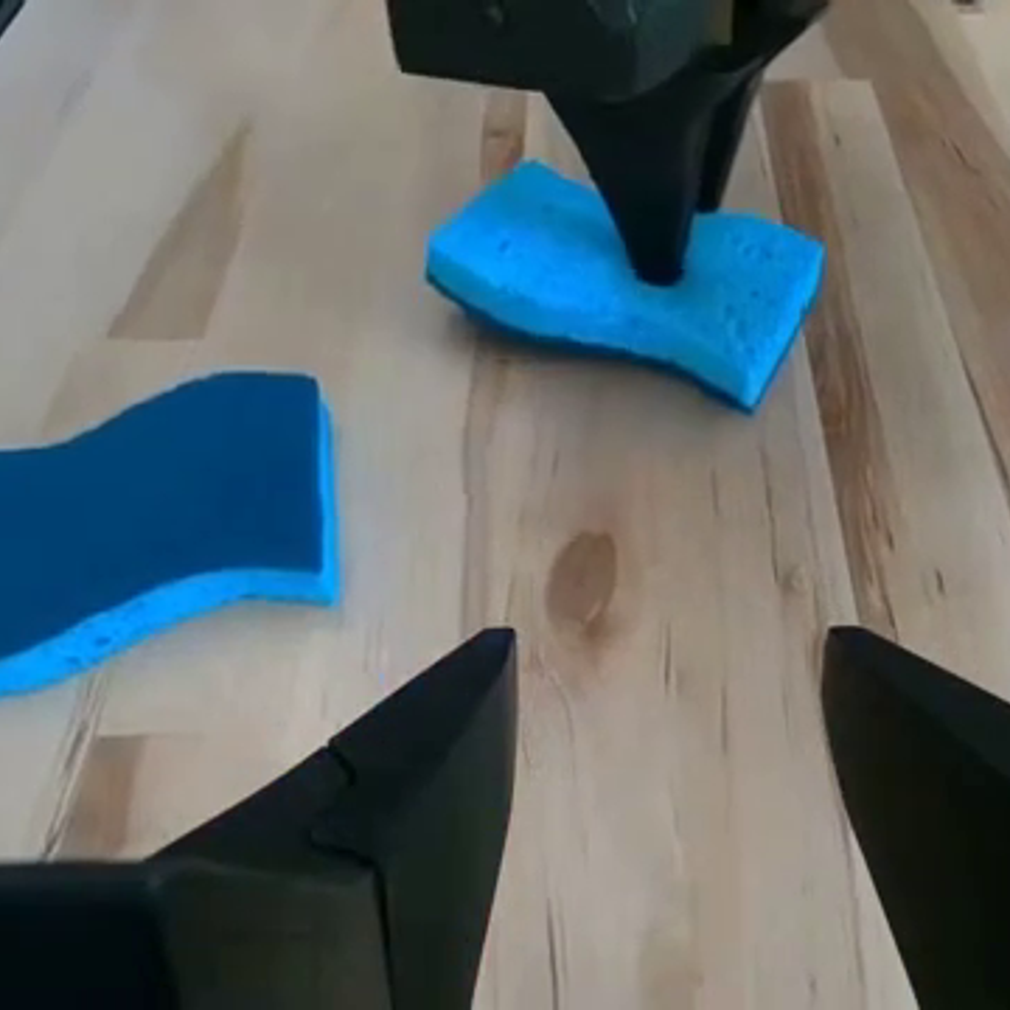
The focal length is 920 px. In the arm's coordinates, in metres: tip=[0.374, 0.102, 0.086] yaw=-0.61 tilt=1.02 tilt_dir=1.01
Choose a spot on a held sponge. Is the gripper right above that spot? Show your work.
Held sponge: at (624, 267)
Going straight down, the gripper lands at: (684, 883)
Gap right in the image ≈ -0.008 m
Gap up in the image ≈ 0.157 m
Image right, in the arm's axes = (cos(yaw), sin(yaw)) = (cos(-0.61), sin(-0.61)) = (0.820, -0.573)
Image up, in the arm's axes = (-sin(yaw), cos(yaw)) = (0.573, 0.820)
Move = gap right · image right + gap up · image up = -0.008 · (0.820, -0.573) + 0.157 · (0.573, 0.820) = (0.083, 0.133) m
Target = tip + move = (0.374, 0.102) + (0.083, 0.133) = (0.457, 0.235) m
Length of the move = √(0.083² + 0.133²) = 0.157 m
Lined up (within 0.02 m)? 0.157 ≥ 0.02, so no
